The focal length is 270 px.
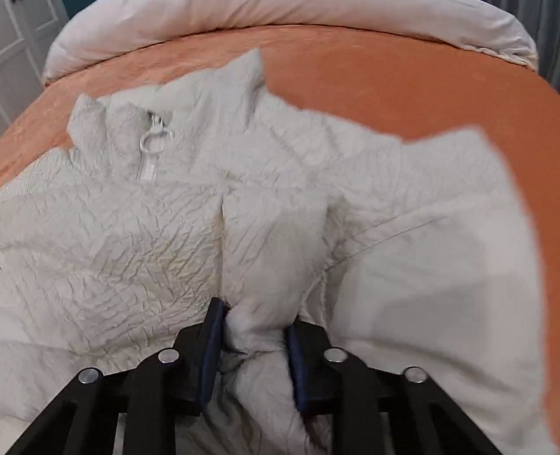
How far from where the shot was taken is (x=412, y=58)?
0.377 m

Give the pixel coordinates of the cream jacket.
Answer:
[147,257]

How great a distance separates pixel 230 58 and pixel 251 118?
283mm

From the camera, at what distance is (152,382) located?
2.27 inches

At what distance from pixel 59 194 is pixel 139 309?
0.129 metres

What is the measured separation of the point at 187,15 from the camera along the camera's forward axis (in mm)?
497

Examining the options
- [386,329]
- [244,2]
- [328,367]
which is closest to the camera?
[328,367]

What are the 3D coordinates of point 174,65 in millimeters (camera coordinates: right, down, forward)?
(-178, -289, 395)

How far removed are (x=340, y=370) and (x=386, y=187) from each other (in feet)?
0.347

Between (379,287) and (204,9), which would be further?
(204,9)

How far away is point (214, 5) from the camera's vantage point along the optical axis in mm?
479

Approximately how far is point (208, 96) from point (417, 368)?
8.73 inches

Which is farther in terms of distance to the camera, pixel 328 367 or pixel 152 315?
pixel 152 315

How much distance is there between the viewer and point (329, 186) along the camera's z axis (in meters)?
0.146

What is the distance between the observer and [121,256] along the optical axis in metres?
0.118

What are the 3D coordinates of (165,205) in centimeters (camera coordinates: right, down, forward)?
(-5.9, -1.2, 13.2)

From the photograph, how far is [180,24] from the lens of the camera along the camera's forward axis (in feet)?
1.701

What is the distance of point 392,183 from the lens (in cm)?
14.4
